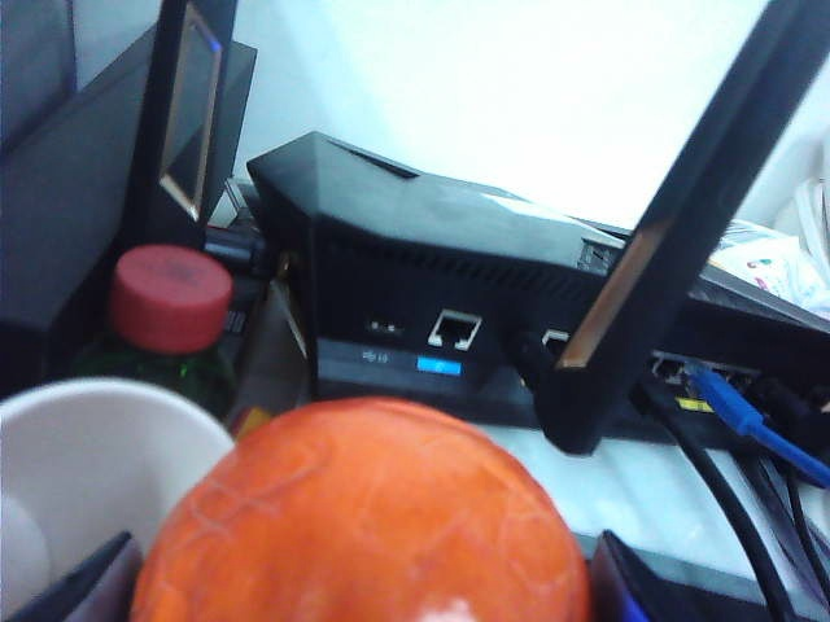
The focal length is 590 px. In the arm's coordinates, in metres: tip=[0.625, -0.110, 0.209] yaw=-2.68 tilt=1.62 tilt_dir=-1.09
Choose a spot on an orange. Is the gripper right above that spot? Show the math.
Orange: pixel (363, 518)
Spot straight below the gripper: (367, 538)
Error right in the image ≈ -0.002 m
Error up in the image ≈ -0.011 m (as if seen from straight overhead; perspective puts the point's pixel above the landing spot)
Image right, in the arm's axes = (cos(yaw), sin(yaw)) = (cos(-2.68), sin(-2.68)) = (-0.895, -0.445)
Image up, in the arm's axes = (-sin(yaw), cos(yaw)) = (0.445, -0.895)
Move = error right × image right + error up × image up = -0.002 × (-0.895, -0.445) + (-0.011) × (0.445, -0.895) = (-0.003, 0.011) m
Goal = tip + move = (0.625, -0.110) + (-0.003, 0.011) = (0.622, -0.099) m
Length of the move = √((-0.003)² + 0.011²) = 0.011 m
Lined up (within 0.02 m)? 0.011 < 0.02, so yes
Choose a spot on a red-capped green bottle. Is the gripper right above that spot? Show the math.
Red-capped green bottle: pixel (169, 305)
Spot straight below the gripper: (367, 538)
Error right in the image ≈ -0.056 m
Error up in the image ≈ 0.061 m
Image right, in the arm's axes = (cos(yaw), sin(yaw)) = (cos(-2.68), sin(-2.68)) = (-0.895, -0.445)
Image up, in the arm's axes = (-sin(yaw), cos(yaw)) = (0.445, -0.895)
Move = error right × image right + error up × image up = -0.056 × (-0.895, -0.445) + 0.061 × (0.445, -0.895) = (0.077, -0.030) m
Goal = tip + move = (0.625, -0.110) + (0.077, -0.030) = (0.702, -0.140) m
Length of the move = √(0.077² + (-0.030)²) = 0.083 m
Lined up (within 0.02 m)? 0.083 ≥ 0.02, so no
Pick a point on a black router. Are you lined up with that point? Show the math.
Black router: pixel (441, 284)
Spot straight below the gripper: (367, 538)
Error right in the image ≈ 0.014 m
Error up in the image ≈ 0.099 m
Image right, in the arm's axes = (cos(yaw), sin(yaw)) = (cos(-2.68), sin(-2.68)) = (-0.895, -0.445)
Image up, in the arm's axes = (-sin(yaw), cos(yaw)) = (0.445, -0.895)
Move = error right × image right + error up × image up = 0.014 × (-0.895, -0.445) + 0.099 × (0.445, -0.895) = (0.032, -0.095) m
Goal = tip + move = (0.625, -0.110) + (0.032, -0.095) = (0.657, -0.205) m
Length of the move = √(0.032² + (-0.095)²) = 0.100 m
Lined up (within 0.02 m)? 0.100 ≥ 0.02, so no
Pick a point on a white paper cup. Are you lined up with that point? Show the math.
White paper cup: pixel (78, 455)
Spot straight below the gripper: (367, 538)
Error right in the image ≈ -0.059 m
Error up in the image ≈ 0.025 m
Image right, in the arm's axes = (cos(yaw), sin(yaw)) = (cos(-2.68), sin(-2.68)) = (-0.895, -0.445)
Image up, in the arm's axes = (-sin(yaw), cos(yaw)) = (0.445, -0.895)
Move = error right × image right + error up × image up = -0.059 × (-0.895, -0.445) + 0.025 × (0.445, -0.895) = (0.064, 0.004) m
Goal = tip + move = (0.625, -0.110) + (0.064, 0.004) = (0.689, -0.106) m
Length of the move = √(0.064² + 0.004²) = 0.064 m
Lined up (within 0.02 m)? 0.064 ≥ 0.02, so no
